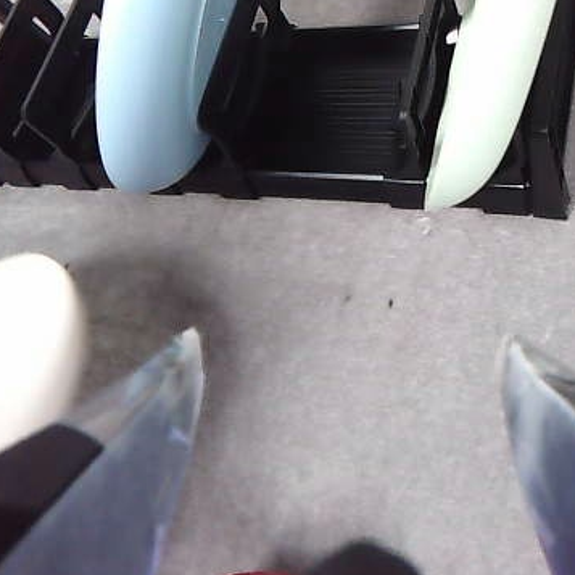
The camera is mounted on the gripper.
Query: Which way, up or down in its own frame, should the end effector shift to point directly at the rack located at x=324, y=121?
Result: Go down.
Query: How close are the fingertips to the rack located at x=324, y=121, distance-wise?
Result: My estimate: 31.0cm.
